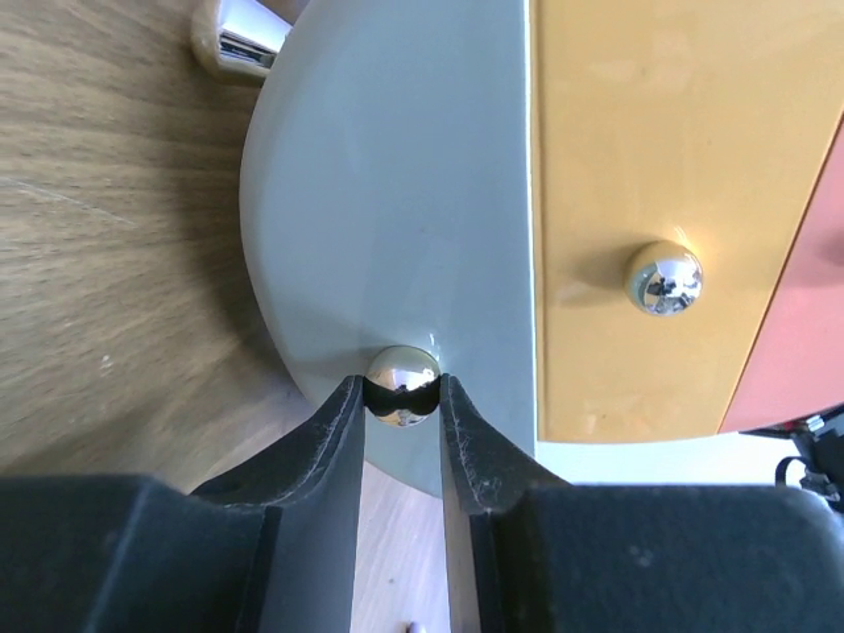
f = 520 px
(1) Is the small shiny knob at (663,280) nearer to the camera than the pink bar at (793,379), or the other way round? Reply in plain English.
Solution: Weighing the pink bar at (793,379) against the small shiny knob at (663,280) for camera distance, the nearer is the small shiny knob.
